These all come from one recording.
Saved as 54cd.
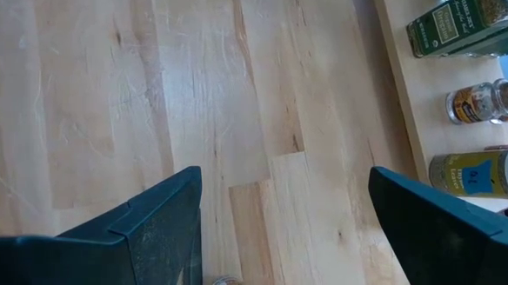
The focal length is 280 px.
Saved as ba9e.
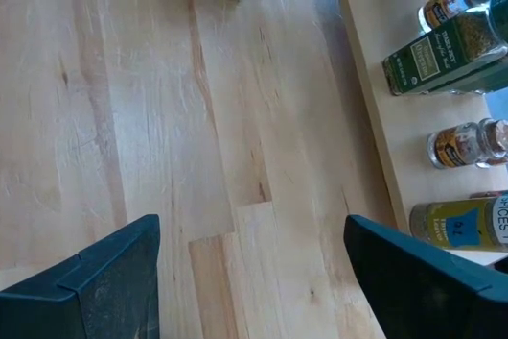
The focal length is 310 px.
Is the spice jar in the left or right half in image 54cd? Right
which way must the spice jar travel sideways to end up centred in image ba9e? Left
